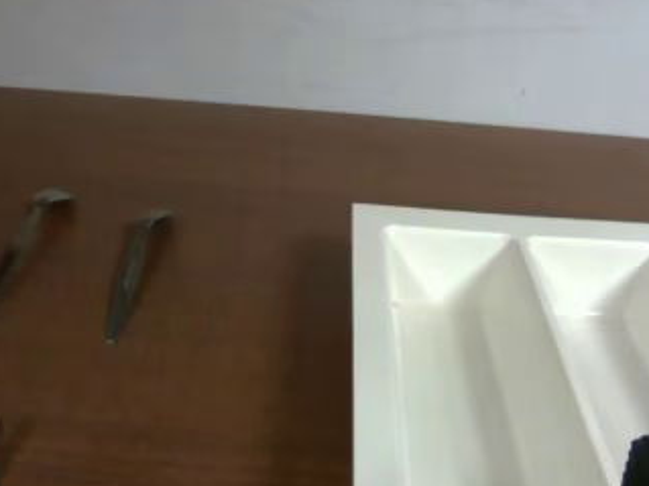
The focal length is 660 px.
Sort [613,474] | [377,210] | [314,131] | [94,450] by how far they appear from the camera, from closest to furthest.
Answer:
[613,474]
[94,450]
[377,210]
[314,131]

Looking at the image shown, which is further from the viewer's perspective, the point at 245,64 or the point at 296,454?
the point at 245,64

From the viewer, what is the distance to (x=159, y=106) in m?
0.608

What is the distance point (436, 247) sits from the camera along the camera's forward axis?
14.21 inches

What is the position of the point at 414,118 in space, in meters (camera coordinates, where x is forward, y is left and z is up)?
(0.615, -0.083, 0.115)

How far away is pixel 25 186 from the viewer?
473 mm

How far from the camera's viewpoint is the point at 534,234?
1.179 ft

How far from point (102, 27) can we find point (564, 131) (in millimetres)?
432

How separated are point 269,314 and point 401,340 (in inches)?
2.96

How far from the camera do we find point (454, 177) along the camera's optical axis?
52.1 centimetres

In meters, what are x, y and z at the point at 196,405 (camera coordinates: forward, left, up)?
(0.313, 0.061, -0.077)

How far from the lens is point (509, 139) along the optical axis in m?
0.592

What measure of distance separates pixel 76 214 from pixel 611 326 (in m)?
0.345

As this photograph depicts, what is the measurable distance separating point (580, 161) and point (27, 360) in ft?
1.479

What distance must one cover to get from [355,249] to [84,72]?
408 mm

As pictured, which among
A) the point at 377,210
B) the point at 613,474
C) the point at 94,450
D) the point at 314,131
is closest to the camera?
the point at 613,474

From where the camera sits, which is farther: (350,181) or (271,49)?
(271,49)

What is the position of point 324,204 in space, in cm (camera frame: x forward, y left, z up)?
(47.6, 0.0, 2.8)

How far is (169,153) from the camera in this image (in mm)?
530

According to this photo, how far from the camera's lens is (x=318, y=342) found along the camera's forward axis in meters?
0.355

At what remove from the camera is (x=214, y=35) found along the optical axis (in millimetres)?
591

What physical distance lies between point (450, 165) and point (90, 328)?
316 mm

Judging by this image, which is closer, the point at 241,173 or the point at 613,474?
the point at 613,474
